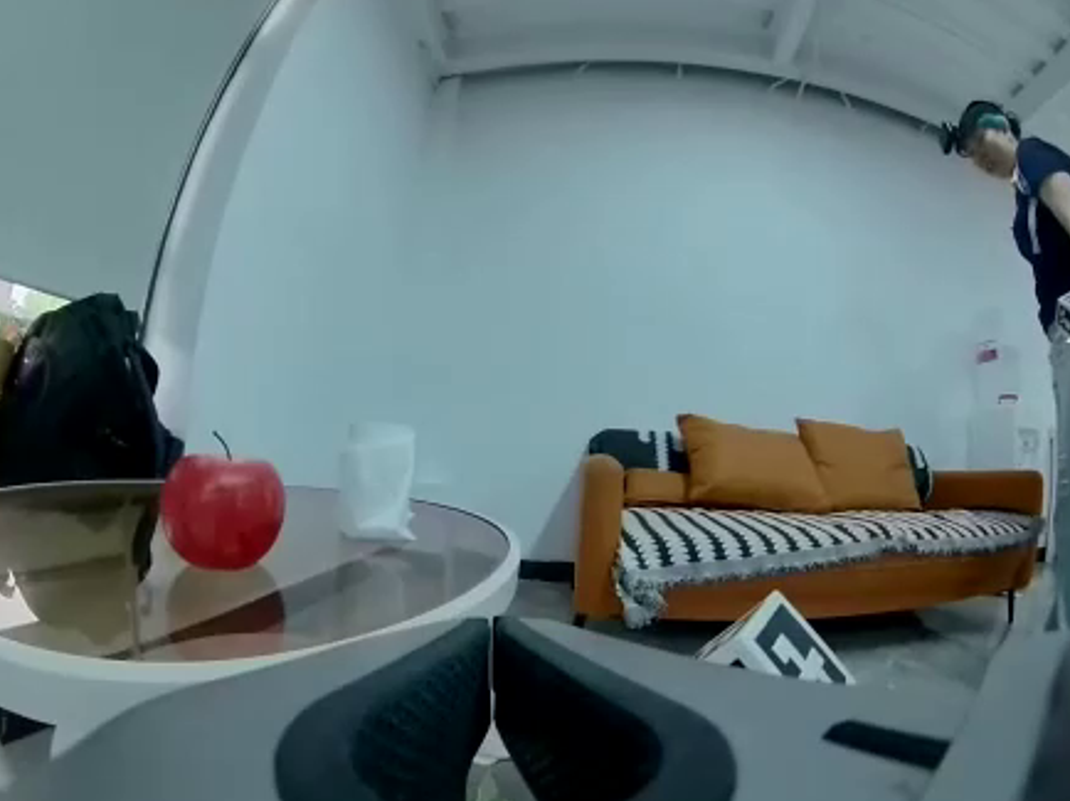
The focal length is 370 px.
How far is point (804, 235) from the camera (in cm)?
138.3
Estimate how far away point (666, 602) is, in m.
0.819
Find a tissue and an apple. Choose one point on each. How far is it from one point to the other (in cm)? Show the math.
Tissue: at (378, 479), depth: about 32.8 cm
Apple: at (223, 511), depth: about 19.0 cm
Gap across the image: about 5.7 cm
Depth gap = 32.8 - 19.0 = 13.8 cm
Straight-line distance = sqrt(gap across the image^2 + depth gap^2) = sqrt(5.7^2 + 13.8^2) = 14.9 cm
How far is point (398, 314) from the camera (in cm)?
161.1
